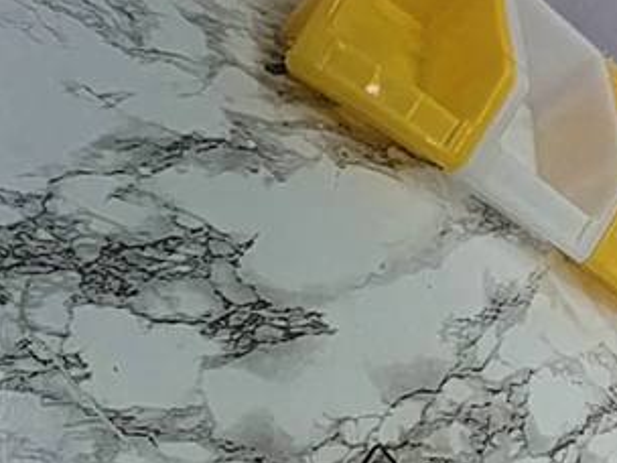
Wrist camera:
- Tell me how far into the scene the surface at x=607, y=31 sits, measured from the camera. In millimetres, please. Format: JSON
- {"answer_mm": 711}
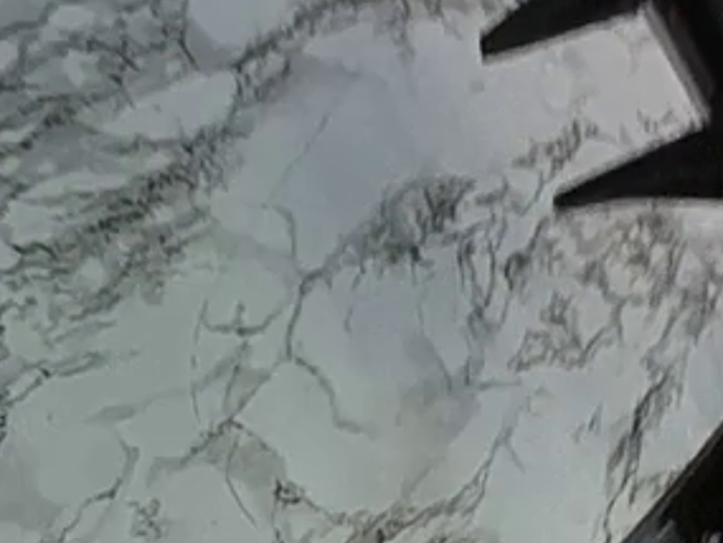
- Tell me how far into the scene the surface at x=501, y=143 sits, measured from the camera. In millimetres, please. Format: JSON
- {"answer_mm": 484}
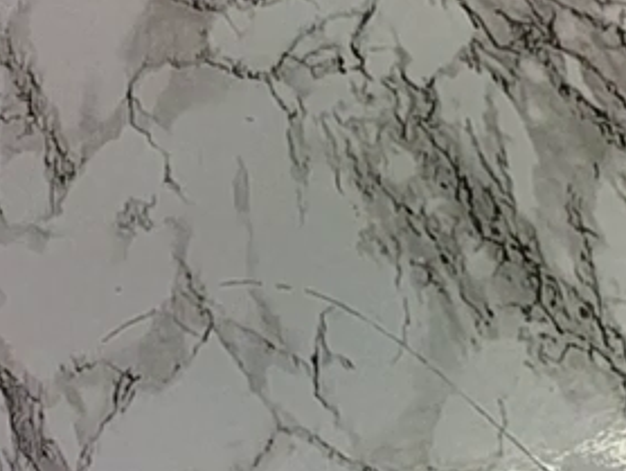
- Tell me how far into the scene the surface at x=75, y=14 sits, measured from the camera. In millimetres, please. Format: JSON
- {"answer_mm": 321}
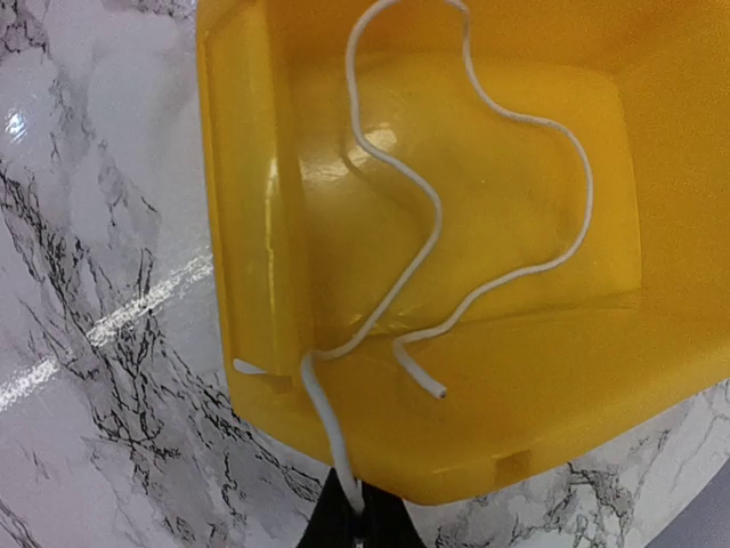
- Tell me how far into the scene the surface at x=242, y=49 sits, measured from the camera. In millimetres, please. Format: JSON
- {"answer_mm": 80}
